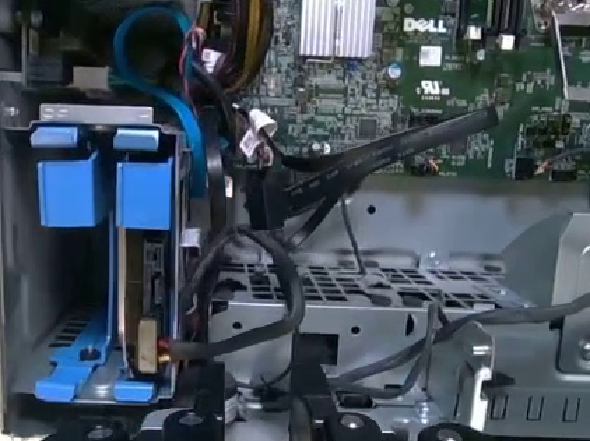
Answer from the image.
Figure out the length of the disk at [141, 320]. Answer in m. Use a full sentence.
The longest side of the disk at [141, 320] is approximately 0.057 m.
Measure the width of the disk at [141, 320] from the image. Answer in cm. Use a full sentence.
For the disk at [141, 320], the width is 1.7 cm.
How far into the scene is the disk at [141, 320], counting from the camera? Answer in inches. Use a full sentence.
The estimated depth of the disk at [141, 320] from the camera is 9.0 in.
